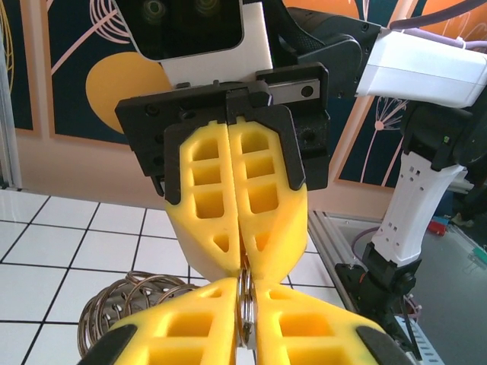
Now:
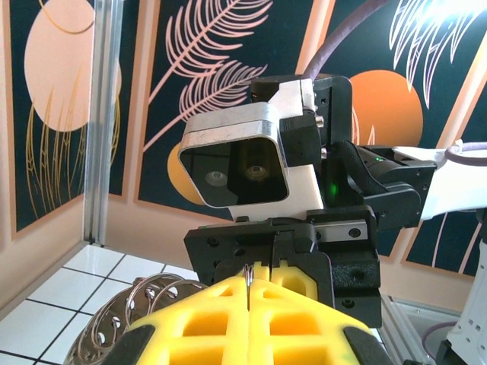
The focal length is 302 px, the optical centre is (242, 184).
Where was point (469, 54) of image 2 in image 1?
out of view
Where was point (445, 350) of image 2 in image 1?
[369, 250]
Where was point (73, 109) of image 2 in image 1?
out of view
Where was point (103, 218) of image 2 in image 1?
[14, 158]
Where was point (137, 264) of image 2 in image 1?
[65, 205]
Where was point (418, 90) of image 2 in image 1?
[357, 2]
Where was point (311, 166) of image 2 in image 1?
moved
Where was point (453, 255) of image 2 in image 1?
[378, 172]
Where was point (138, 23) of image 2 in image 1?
out of view
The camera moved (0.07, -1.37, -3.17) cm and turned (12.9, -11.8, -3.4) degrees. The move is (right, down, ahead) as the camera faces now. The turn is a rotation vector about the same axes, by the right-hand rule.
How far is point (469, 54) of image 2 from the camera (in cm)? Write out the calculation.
Match in image 1: out of view, so can't triangulate
Depth: about 61.0 cm
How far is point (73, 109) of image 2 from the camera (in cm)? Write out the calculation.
Match in image 1: out of view, so can't triangulate
Depth: about 60.9 cm
